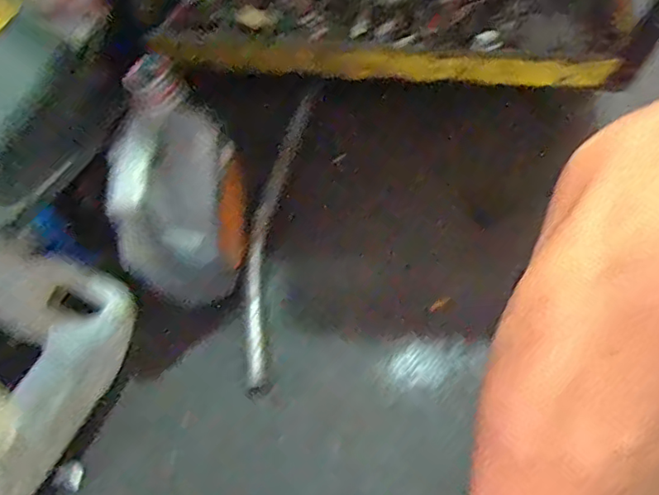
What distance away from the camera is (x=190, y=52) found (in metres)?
0.77

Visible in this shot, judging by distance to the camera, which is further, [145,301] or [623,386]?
[145,301]

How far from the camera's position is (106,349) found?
25.70 inches

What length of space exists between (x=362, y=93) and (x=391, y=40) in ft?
0.29

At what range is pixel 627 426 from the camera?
0.619 ft

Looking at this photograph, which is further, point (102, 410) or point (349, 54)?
point (349, 54)

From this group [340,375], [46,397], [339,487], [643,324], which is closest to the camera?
[643,324]

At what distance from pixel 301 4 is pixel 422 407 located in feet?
1.97

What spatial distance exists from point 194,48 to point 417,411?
22.55 inches

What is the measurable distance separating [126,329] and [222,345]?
0.12 meters

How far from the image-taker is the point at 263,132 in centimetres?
79.1

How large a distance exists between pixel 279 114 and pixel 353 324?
314 millimetres

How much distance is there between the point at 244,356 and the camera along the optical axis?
70.6 cm

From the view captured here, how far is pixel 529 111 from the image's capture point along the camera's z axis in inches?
30.95

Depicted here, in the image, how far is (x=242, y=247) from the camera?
753mm

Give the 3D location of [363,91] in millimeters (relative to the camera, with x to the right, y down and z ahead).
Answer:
(49, -224, 802)

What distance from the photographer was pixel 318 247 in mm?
788

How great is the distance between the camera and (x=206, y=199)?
643 mm

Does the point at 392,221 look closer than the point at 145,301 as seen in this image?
No

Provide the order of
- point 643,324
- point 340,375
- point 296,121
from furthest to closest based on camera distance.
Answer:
point 296,121
point 340,375
point 643,324

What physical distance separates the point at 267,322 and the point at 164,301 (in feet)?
0.44

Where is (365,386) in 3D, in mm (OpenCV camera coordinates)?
(47, 181, 723)

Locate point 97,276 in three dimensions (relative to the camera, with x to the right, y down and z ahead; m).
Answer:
(-0.277, 0.035, 0.668)
